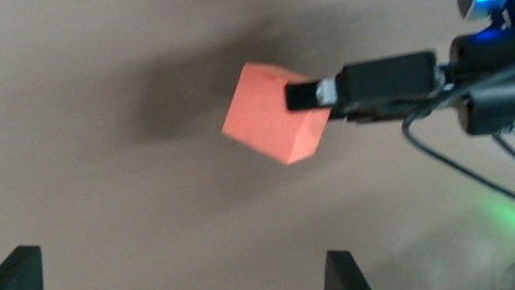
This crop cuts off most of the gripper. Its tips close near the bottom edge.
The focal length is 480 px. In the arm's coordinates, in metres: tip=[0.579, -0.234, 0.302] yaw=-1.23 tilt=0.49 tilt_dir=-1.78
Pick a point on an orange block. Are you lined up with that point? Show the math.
Orange block: at (272, 118)
Where the gripper would land: (60, 66)
Gap right in the picture ≈ 0.143 m
Gap up in the picture ≈ -0.031 m
Picture right, in the arm's axes = (cos(yaw), sin(yaw)) = (cos(-1.23), sin(-1.23)) = (0.334, -0.942)
Picture up, in the arm's axes = (-sin(yaw), cos(yaw)) = (0.942, 0.334)
Move = gap right × picture right + gap up × picture up = 0.143 × (0.334, -0.942) + (-0.031) × (0.942, 0.334) = (0.019, -0.145) m
Goal = tip + move = (0.579, -0.234) + (0.019, -0.145) = (0.598, -0.379) m
Distance to move = √(0.019² + (-0.145)²) = 0.146 m
Lined up (within 0.02 m)? 0.146 ≥ 0.02, so no
